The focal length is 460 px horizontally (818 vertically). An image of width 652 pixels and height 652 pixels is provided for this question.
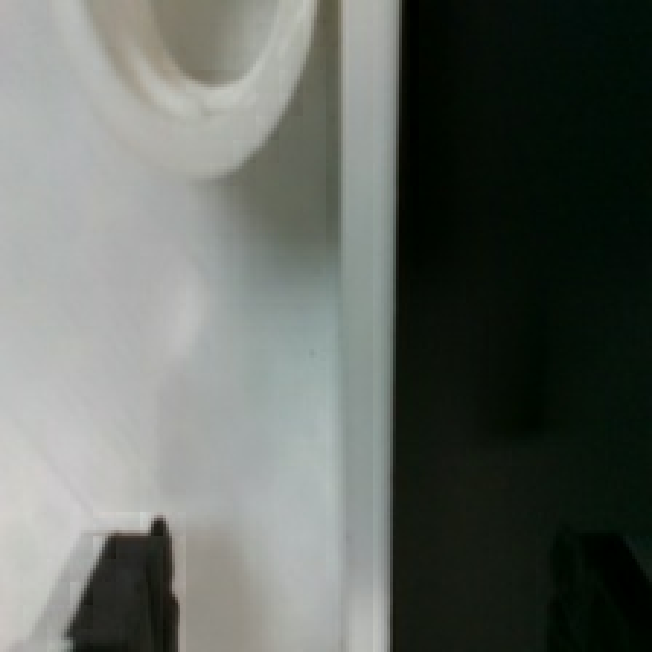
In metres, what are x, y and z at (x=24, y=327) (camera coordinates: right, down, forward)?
(-0.058, 0.001, 0.088)

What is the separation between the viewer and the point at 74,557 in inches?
3.80

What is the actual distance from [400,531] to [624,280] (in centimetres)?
5.3

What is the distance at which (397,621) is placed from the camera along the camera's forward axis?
0.344 feet

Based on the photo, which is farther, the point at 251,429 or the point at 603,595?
the point at 251,429

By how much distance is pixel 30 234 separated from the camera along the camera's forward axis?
0.09 metres

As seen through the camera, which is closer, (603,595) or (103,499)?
(603,595)

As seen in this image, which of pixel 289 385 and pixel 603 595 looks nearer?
pixel 603 595

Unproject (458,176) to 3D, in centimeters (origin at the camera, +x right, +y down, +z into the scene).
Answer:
(2.4, -1.5, 8.7)

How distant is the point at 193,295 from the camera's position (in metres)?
0.09

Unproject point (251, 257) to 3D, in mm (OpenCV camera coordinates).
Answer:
(-15, -7, 87)

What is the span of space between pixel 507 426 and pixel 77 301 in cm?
8.6

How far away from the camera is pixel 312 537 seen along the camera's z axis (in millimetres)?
98

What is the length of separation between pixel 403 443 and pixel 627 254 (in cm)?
4.9

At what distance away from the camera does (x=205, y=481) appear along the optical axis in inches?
3.74

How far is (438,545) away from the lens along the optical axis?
0.332ft

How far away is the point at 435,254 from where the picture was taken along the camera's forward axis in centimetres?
9.0

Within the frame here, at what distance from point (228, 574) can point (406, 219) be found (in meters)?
0.06

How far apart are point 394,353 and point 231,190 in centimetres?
3.7

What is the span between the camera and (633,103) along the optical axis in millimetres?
85
